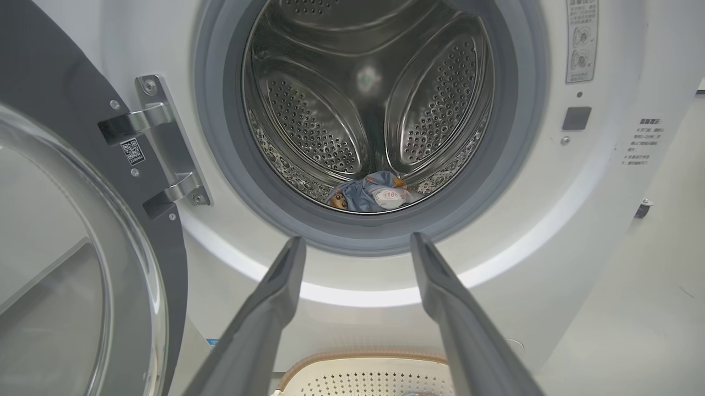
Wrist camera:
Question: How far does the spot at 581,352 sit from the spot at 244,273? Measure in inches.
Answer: 28.1 inches

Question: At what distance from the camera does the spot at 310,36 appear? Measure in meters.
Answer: 0.496 meters

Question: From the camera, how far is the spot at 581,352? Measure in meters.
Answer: 0.568 meters

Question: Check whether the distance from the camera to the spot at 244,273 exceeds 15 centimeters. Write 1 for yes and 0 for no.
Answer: 1

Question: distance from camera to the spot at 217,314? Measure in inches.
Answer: 15.5 inches

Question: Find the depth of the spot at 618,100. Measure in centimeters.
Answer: 23.8 centimeters

